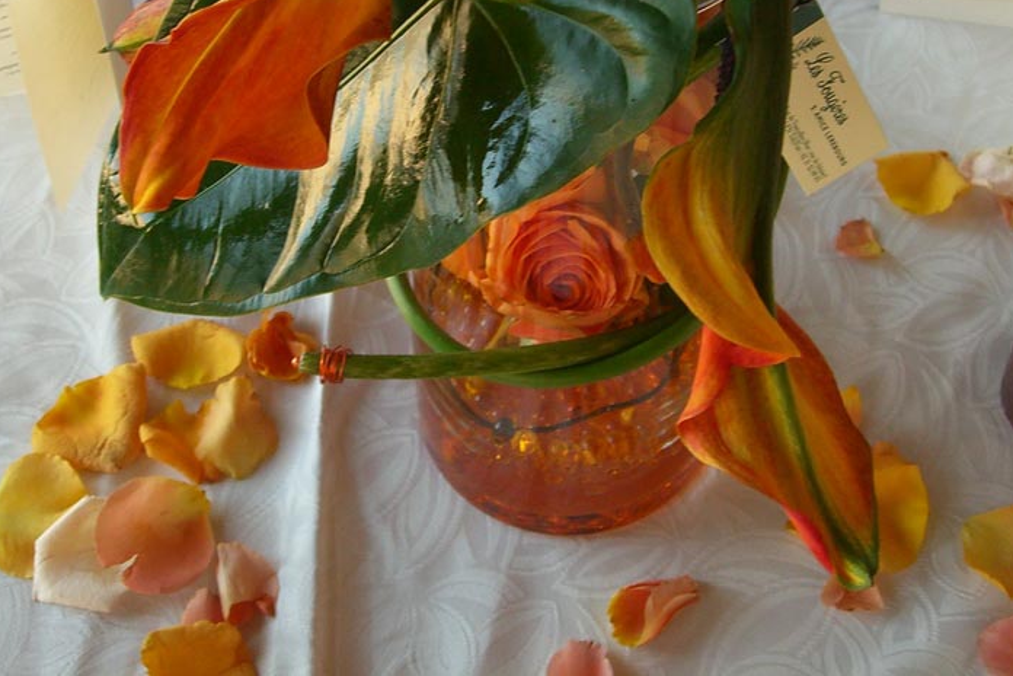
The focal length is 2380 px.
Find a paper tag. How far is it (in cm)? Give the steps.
Pixel: (825, 107)
Edges: (811, 2), (834, 179)
Span in pixels = √((834 - 811)² + (179 - 2)²) = 178 px
Actual span ≈ 6.0 cm
Distance = focal length · actual span / span in pixels = 2380 · 6.0 / 178 = 80.2 cm
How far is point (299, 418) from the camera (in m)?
0.863
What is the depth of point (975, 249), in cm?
90.7
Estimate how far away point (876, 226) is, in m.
0.914
